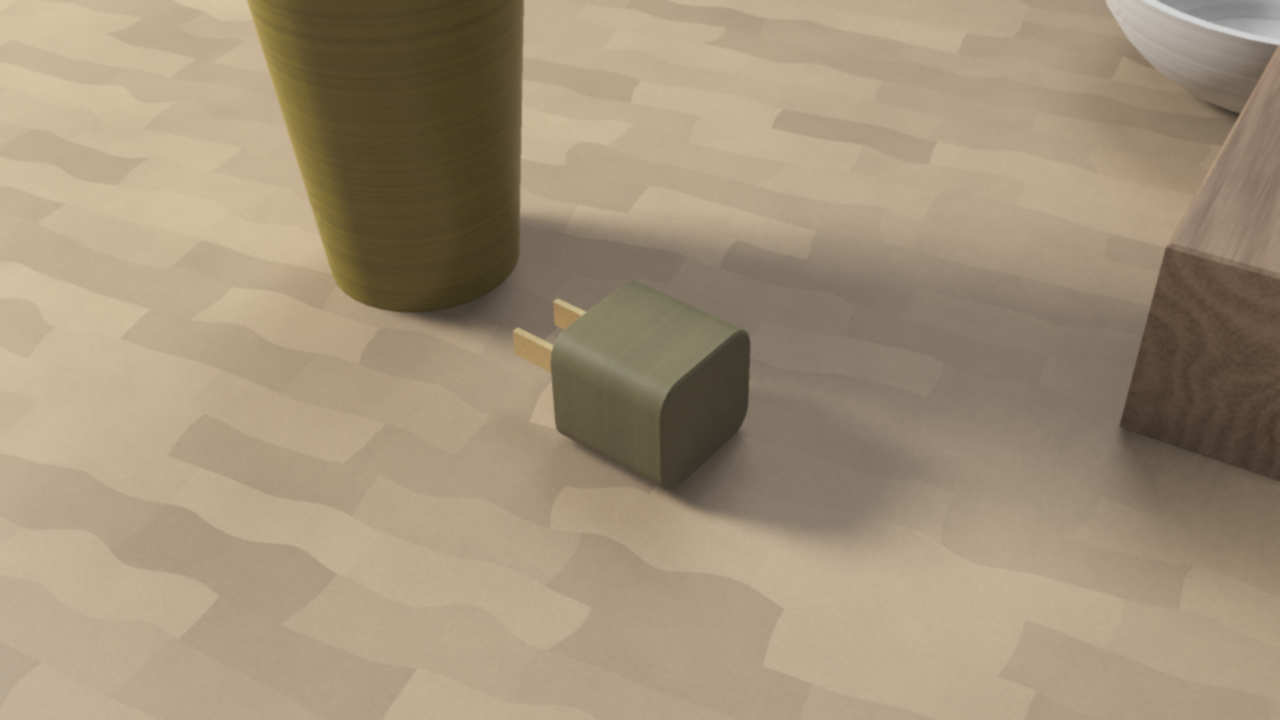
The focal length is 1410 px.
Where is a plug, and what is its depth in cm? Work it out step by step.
Location: (645, 380)
Edges: (589, 448), (670, 297)
Size in pixels = √((670 − 589)² + (448 − 297)²) = 171 px
Actual size ≈ 3.4 cm
Depth = focal length × actual size / size in pixels = 1410 × 3.4 / 171 = 28.0 cm
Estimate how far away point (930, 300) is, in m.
0.327
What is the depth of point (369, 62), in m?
0.280
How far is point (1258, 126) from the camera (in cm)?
29.5
